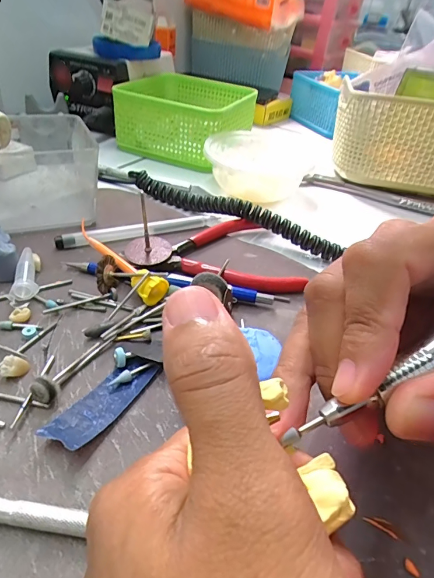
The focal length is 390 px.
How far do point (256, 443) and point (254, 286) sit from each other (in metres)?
0.19

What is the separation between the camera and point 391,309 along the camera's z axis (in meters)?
0.11

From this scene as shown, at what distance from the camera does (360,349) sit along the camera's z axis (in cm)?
11.5

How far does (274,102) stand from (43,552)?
1.876 feet

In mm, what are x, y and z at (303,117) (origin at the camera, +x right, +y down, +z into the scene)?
(130, -259, 587)

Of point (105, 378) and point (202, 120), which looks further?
point (202, 120)

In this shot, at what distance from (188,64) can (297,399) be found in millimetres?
708

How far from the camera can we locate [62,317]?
8.96 inches

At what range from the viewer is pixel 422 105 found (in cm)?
34.8

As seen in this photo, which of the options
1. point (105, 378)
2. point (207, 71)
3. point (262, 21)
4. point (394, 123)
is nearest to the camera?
point (105, 378)

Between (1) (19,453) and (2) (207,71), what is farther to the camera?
(2) (207,71)

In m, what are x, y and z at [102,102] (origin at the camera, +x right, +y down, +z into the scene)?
(-0.131, -0.214, 0.444)

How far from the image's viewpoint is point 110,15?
410 mm

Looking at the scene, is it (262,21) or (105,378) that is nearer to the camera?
(105,378)

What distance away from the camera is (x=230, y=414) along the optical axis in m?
0.08

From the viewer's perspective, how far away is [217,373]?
0.279ft

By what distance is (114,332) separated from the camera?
0.721ft

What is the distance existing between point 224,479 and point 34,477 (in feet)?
0.39

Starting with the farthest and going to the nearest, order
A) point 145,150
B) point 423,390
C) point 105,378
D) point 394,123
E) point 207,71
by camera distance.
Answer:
point 207,71, point 145,150, point 394,123, point 105,378, point 423,390

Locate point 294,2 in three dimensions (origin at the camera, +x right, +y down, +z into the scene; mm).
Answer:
(114, -421, 568)

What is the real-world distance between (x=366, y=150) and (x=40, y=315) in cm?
32.7

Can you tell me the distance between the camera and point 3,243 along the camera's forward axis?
9.39 inches

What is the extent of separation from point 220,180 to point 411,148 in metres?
0.18
